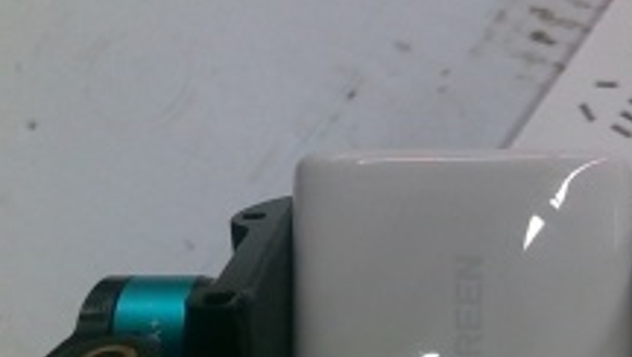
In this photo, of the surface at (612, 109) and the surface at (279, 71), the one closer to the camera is the surface at (612, 109).
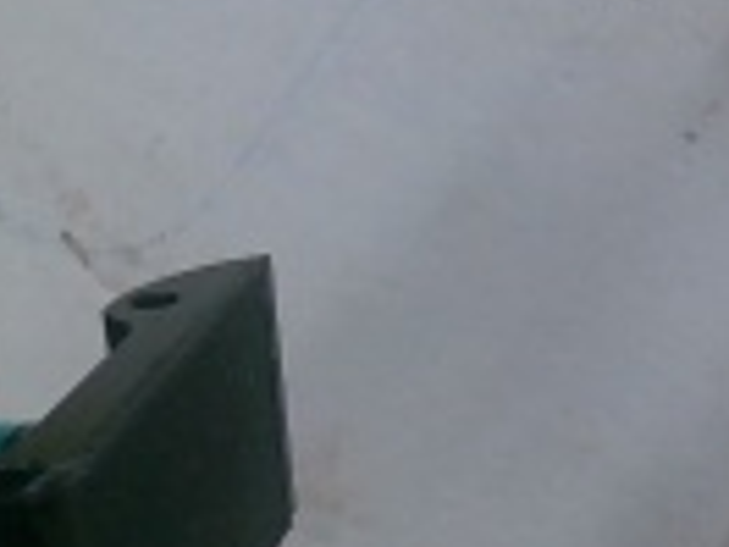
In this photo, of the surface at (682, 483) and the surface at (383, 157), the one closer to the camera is the surface at (682, 483).
